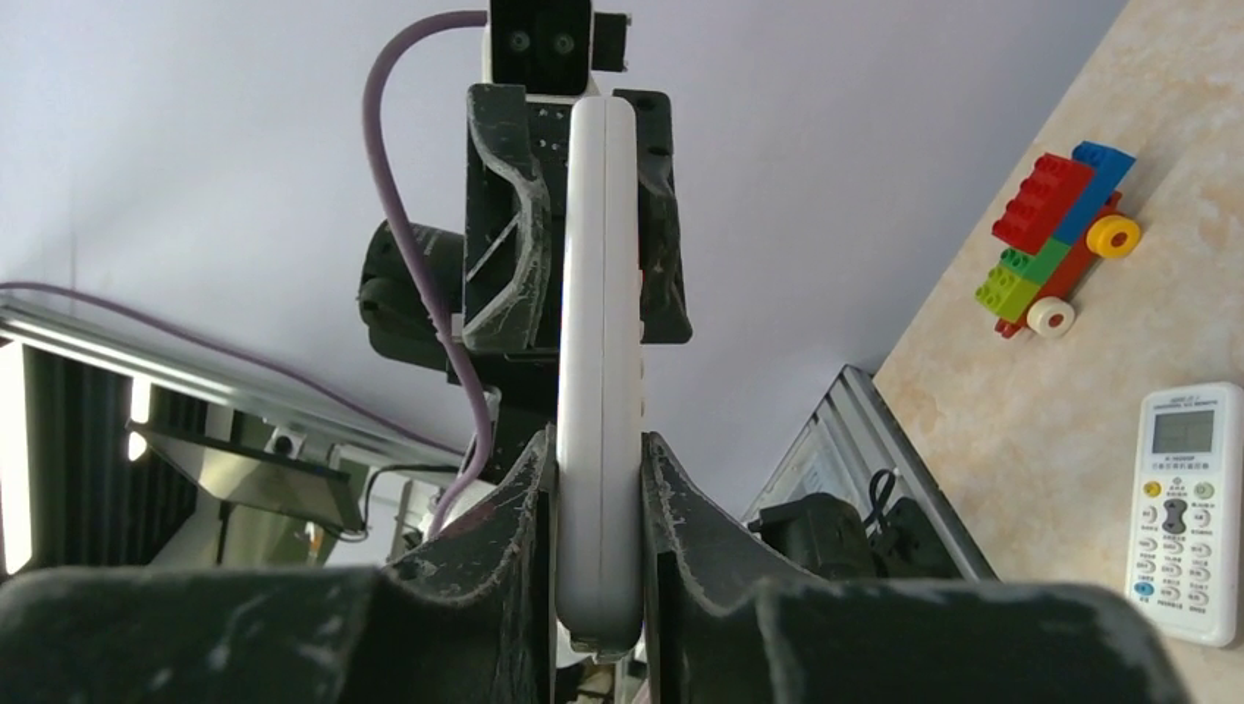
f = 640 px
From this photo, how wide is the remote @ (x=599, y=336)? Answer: 1.6cm
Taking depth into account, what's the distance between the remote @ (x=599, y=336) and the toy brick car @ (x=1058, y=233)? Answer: 43.8cm
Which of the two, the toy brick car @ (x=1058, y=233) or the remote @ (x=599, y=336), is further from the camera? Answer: the toy brick car
